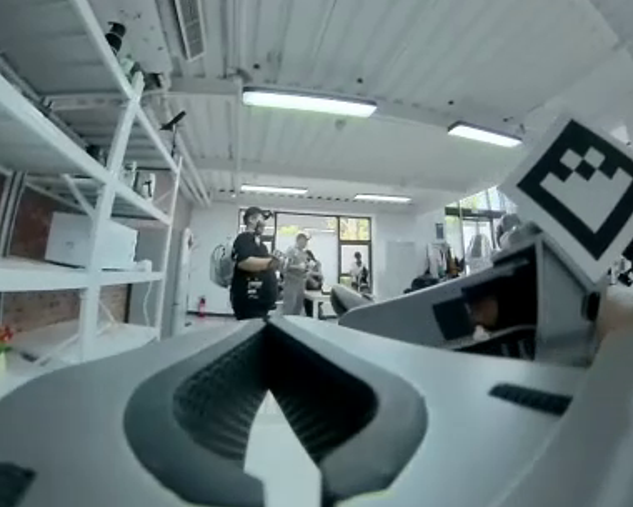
Prompt: Distance of the point at <395, 229> from the lens?
Response: Roughly 559 cm.

Prompt: Range to the point at <420, 240>?
Response: Roughly 574 cm.

Prompt: Depth of the point at <317, 202> from the viewer?
Response: Roughly 530 cm.

Prompt: Can you tell how far the point at <50, 212> is from the camera?
Response: Roughly 96 cm.

Prompt: Which is at less depth: the point at <433, 242> or the point at <65, 102>?
Response: The point at <65, 102>.

Prompt: depth from camera for the point at <272, 10>
Response: Roughly 121 cm.

Prompt: Please give distance of the point at <50, 212> from the point at <65, 102>.
Response: Roughly 67 cm.

